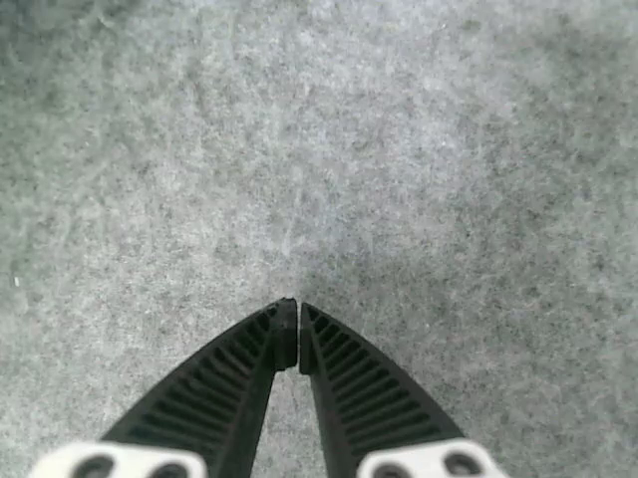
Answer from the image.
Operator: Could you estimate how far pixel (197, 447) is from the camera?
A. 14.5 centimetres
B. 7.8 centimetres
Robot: B.
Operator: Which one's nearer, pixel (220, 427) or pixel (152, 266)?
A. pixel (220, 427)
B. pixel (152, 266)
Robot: A.
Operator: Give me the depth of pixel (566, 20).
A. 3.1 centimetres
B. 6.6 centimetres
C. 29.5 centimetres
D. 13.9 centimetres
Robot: D.
